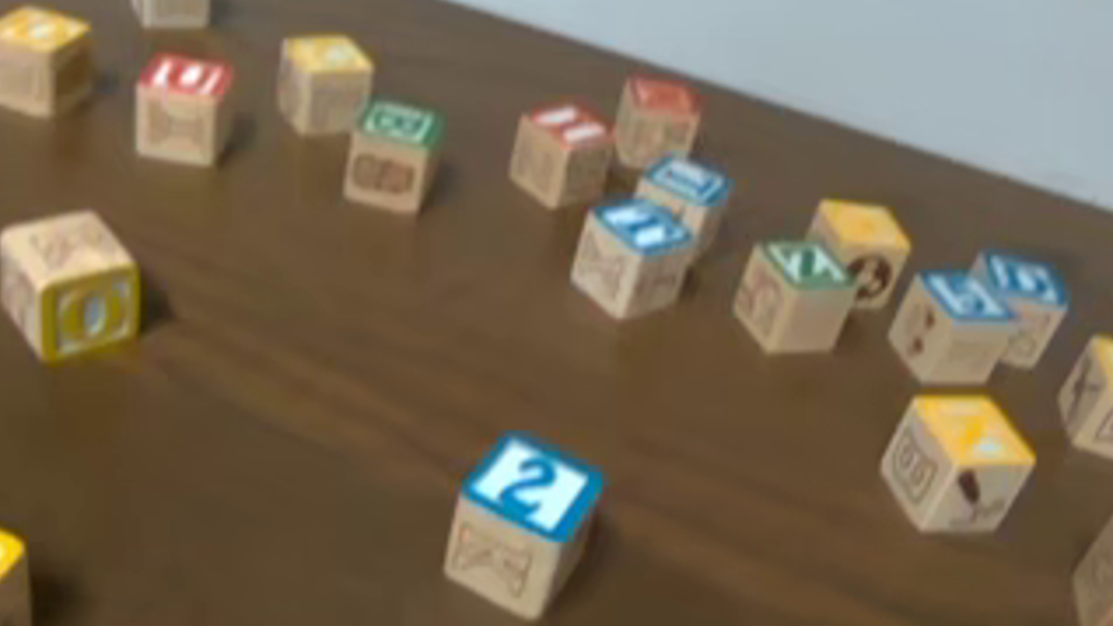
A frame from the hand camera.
Please work out how wide the cube near (64, 264) is. Measure in cm.
4.0 centimetres

What distance separates the yellow block near (974, 435) from the camera? Measure in cm.
34.8 centimetres

Distance between the cube near (64, 264) and the yellow block near (974, 435) please
Measure in cm.
27.5 centimetres

Depth estimate for the cube near (64, 264), please. Measure in cm.
32.4 centimetres

